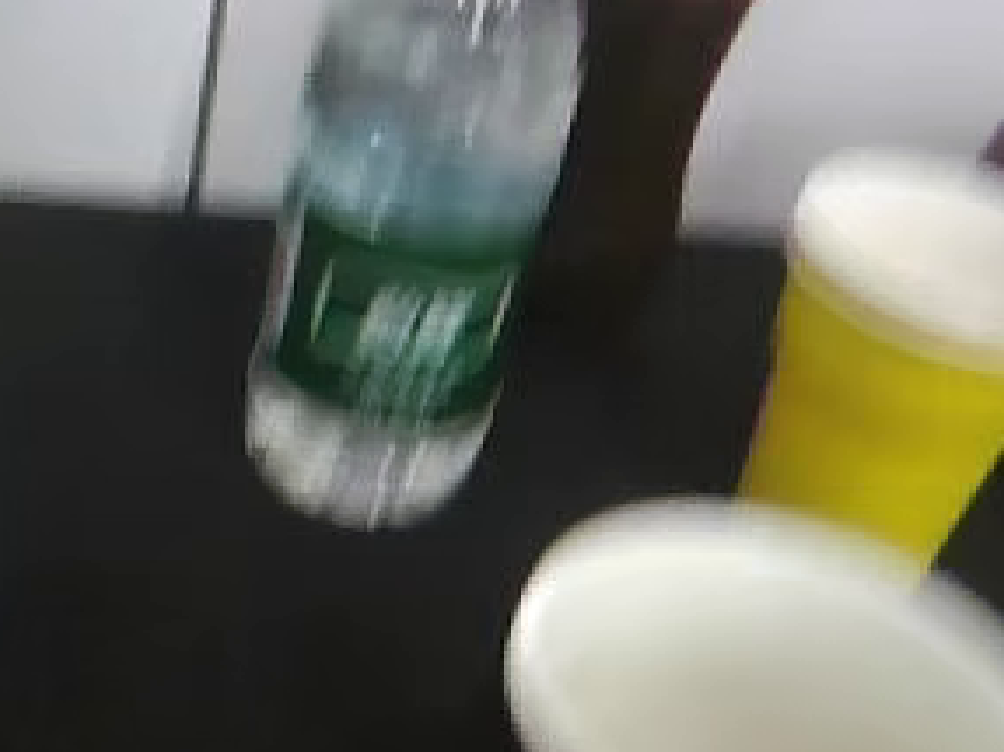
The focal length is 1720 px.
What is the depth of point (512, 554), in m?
0.401
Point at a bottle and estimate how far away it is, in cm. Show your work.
Pixel: (439, 99)
Opposite edges: (310, 91), (557, 153)
Apparent size = √((557 − 310)² + (153 − 91)²) = 255 px
Physical size ≈ 5.4 cm
Distance from the camera = focal length × physical size / apparent size = 1720 × 5.4 / 255 = 36.4 cm
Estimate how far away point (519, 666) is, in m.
0.247
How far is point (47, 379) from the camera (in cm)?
43.0
